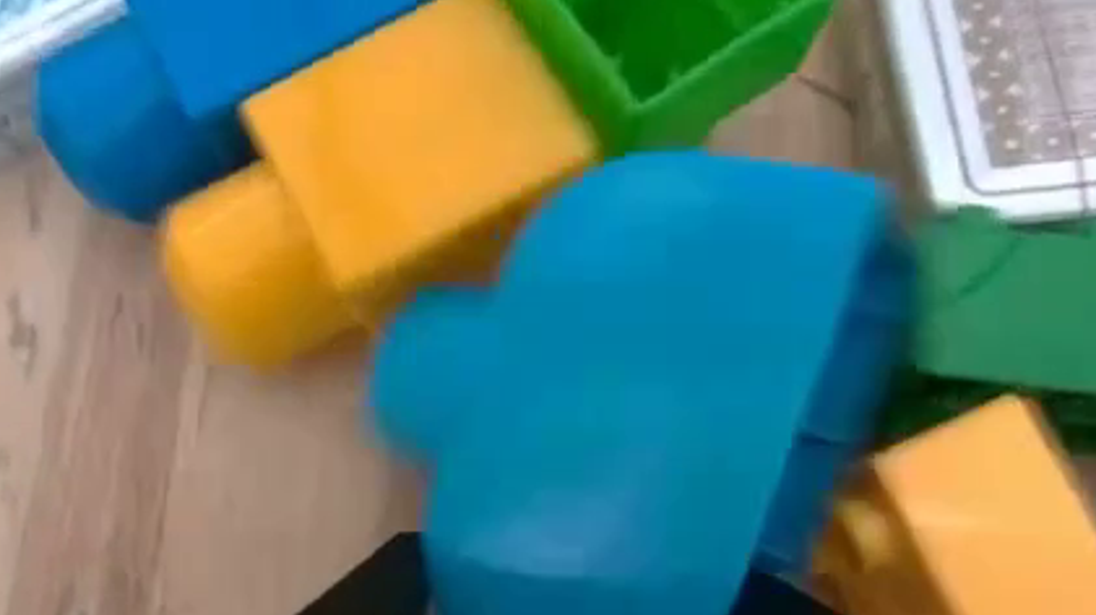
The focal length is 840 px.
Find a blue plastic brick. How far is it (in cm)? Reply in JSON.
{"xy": [628, 400], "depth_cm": 7.9}
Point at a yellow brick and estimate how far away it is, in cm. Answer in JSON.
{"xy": [969, 558], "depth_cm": 9.2}
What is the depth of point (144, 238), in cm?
14.1
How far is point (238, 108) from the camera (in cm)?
11.2
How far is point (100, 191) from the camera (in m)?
0.121
